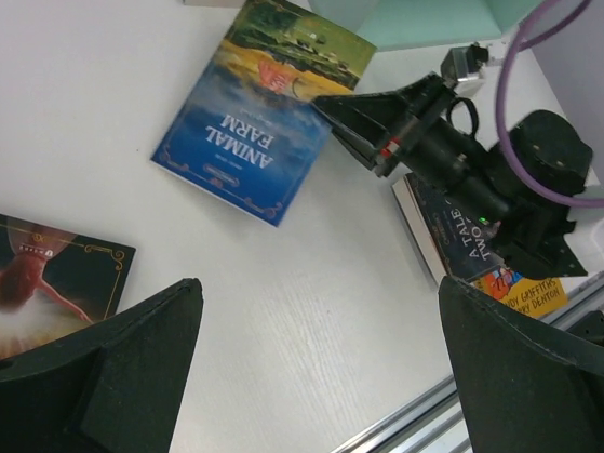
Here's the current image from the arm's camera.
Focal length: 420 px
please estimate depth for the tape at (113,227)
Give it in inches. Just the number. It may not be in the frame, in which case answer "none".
none
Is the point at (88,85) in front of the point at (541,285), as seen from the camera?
yes
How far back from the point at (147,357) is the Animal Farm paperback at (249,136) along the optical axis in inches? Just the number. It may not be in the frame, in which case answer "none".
12.0
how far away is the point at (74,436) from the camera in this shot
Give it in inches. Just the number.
3.0
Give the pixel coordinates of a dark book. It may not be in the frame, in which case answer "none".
(462,239)
